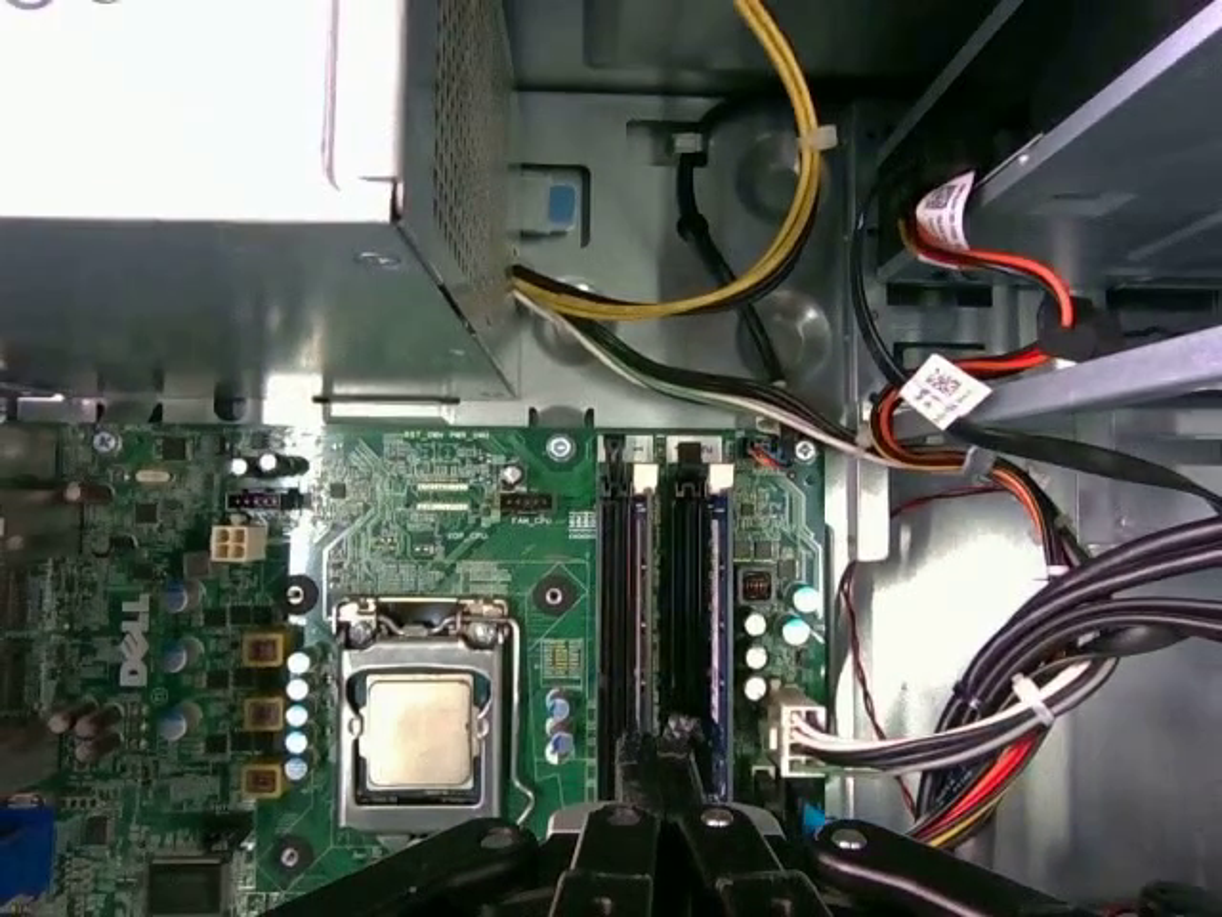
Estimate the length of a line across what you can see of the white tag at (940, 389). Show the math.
True size ≈ 1.4 cm
Edges: (917, 369), (967, 413)
Apparent size = √((967 - 917)² + (413 - 369)²) = 67 px
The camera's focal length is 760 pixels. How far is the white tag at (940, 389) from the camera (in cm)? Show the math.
Depth = focal length × true size / apparent size = 760 × 1.4 / 67 = 15.9 cm
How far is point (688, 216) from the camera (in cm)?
23.8
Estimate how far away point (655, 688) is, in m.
0.22
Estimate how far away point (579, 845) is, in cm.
10.2
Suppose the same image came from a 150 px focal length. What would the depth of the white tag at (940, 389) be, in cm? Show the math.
Depth = focal length × true size / apparent size = 150 × 1.4 / 67 = 3.1 cm
